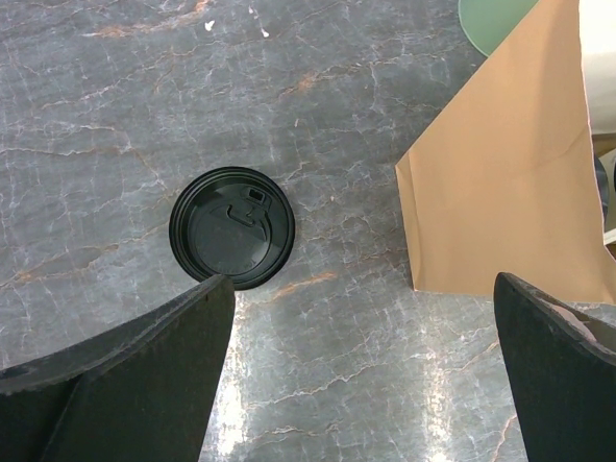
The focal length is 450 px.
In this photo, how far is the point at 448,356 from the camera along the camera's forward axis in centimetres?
37.2

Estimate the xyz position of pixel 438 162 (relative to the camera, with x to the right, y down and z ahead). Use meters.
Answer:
(0.081, -0.043, 0.271)

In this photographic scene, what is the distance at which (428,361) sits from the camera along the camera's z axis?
37.1 centimetres

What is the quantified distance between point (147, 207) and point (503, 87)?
295mm

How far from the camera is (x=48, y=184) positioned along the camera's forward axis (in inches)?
15.07

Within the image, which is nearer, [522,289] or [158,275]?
[522,289]

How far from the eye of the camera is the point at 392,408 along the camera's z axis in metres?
0.37

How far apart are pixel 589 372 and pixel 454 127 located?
0.18 metres

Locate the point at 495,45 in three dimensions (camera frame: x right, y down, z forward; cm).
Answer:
(17.0, -16.9, 38.8)

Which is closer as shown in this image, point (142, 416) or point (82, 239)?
point (142, 416)

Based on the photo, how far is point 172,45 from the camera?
0.40m

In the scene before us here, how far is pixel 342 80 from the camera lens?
399 mm

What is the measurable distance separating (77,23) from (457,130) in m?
0.34

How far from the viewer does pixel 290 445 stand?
1.186 feet

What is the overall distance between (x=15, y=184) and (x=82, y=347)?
0.34 m

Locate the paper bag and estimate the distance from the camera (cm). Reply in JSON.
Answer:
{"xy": [502, 185], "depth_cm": 18.9}

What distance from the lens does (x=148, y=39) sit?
399 mm

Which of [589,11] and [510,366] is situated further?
[589,11]

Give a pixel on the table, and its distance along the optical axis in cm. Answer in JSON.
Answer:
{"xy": [75, 103], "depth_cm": 39.1}
